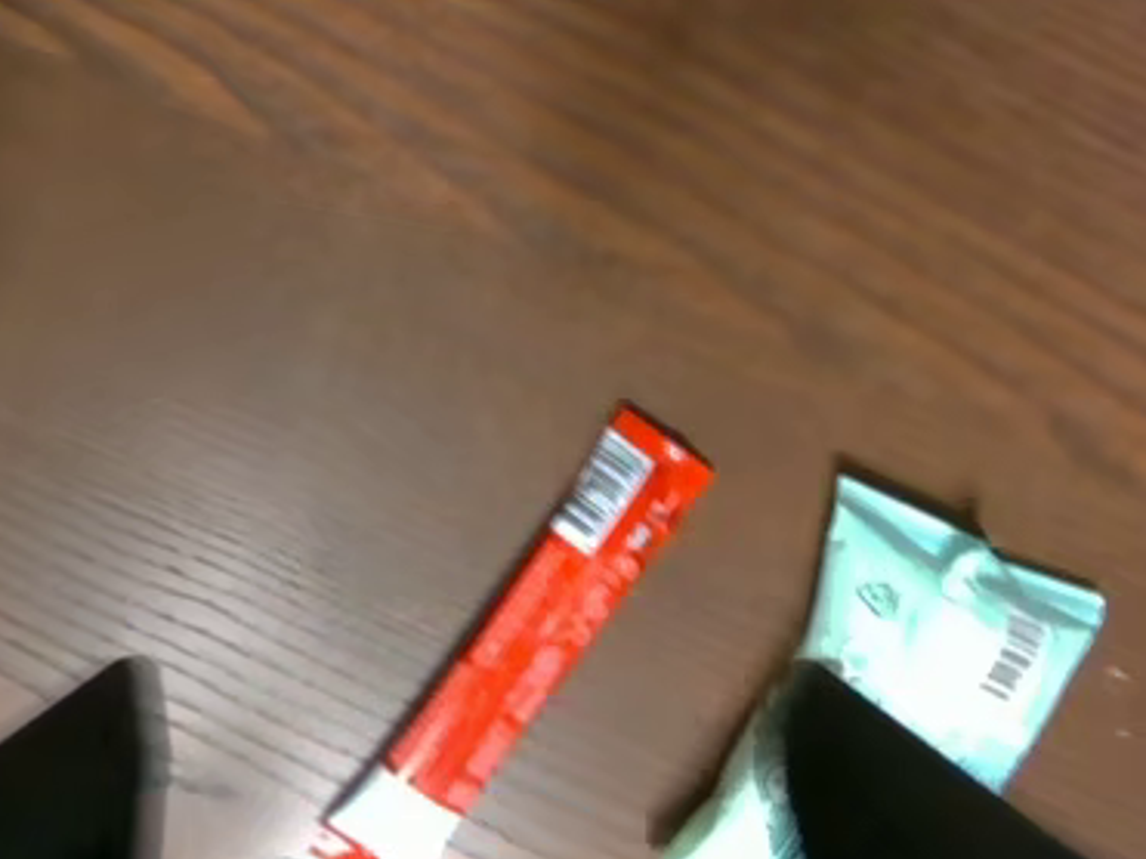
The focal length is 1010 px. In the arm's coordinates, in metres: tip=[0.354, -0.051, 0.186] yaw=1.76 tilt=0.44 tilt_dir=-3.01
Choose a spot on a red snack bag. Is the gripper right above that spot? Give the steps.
Red snack bag: pixel (390, 826)
Spot straight below the gripper: (433, 467)
Error right in the image ≈ -0.012 m
Error up in the image ≈ -0.104 m
Image right, in the arm's axes = (cos(yaw), sin(yaw)) = (cos(1.76), sin(1.76)) = (-0.188, 0.982)
Image up, in the arm's axes = (-sin(yaw), cos(yaw)) = (-0.982, -0.188)
Move = error right × image right + error up × image up = -0.012 × (-0.188, 0.982) + (-0.104) × (-0.982, -0.188) = (0.104, 0.008) m
Goal = tip + move = (0.354, -0.051) + (0.104, 0.008) = (0.458, -0.043) m
Length of the move = √(0.104² + 0.008²) = 0.104 m
Lined up (within 0.02 m)? 0.104 ≥ 0.02, so no
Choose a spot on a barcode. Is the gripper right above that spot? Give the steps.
Barcode: pixel (616, 471)
Spot straight below the gripper: (433, 467)
Error right in the image ≈ 0.052 m
Error up in the image ≈ 0.000 m
Image right, in the arm's axes = (cos(yaw), sin(yaw)) = (cos(1.76), sin(1.76)) = (-0.188, 0.982)
Image up, in the arm's axes = (-sin(yaw), cos(yaw)) = (-0.982, -0.188)
Move = error right × image right + error up × image up = 0.052 × (-0.188, 0.982) + 0.000 × (-0.982, -0.188) = (-0.010, 0.051) m
Goal = tip + move = (0.354, -0.051) + (-0.010, 0.051) = (0.344, 0.000) m
Length of the move = √((-0.010)² + 0.051²) = 0.052 m
Lined up (within 0.02 m)? 0.052 ≥ 0.02, so no
